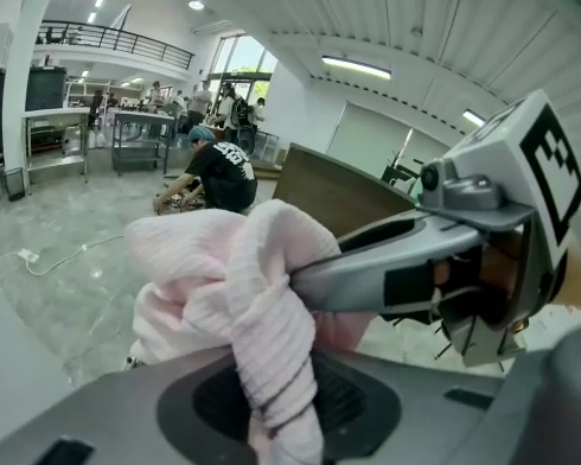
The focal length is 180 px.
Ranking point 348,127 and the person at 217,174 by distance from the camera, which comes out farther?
point 348,127
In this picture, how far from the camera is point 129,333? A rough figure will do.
approximately 0.4 m
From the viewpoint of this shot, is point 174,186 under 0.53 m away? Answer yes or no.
no
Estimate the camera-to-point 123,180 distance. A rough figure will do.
approximately 1.5 m
